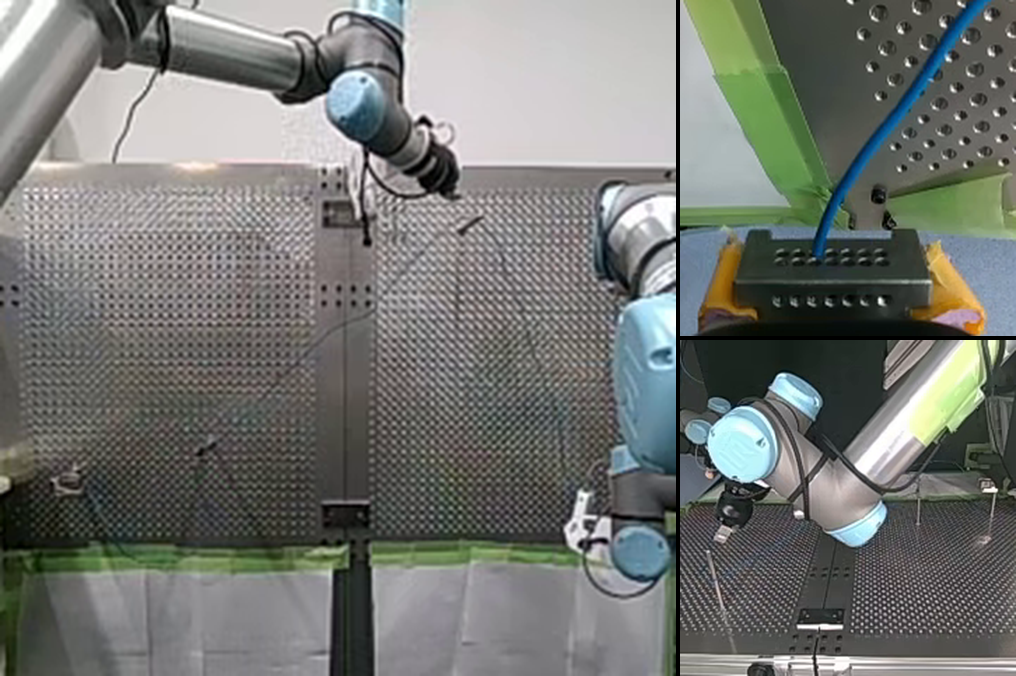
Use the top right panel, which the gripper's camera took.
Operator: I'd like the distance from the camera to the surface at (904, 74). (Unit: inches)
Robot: About 11.4 in.
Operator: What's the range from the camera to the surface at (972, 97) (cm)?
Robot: About 29.5 cm.
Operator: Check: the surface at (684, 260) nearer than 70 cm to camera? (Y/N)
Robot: Y.
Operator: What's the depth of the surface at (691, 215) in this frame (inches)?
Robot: About 17.2 in.
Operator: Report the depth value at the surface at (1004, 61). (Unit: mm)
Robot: About 274 mm.
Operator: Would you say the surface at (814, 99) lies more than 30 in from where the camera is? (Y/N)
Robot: N.
